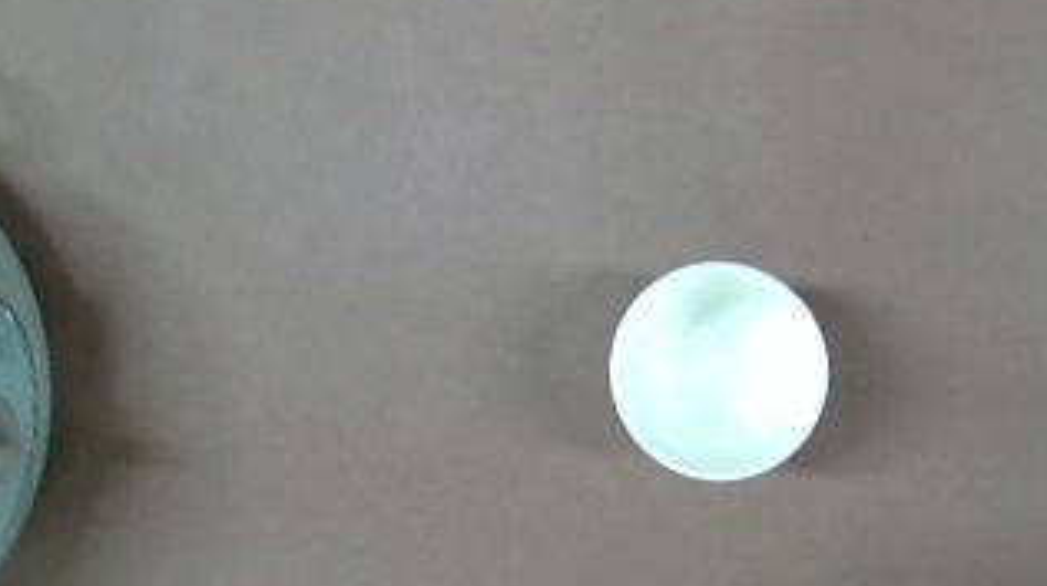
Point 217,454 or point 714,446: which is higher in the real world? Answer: point 714,446
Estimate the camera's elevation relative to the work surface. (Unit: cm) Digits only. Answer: 53.6
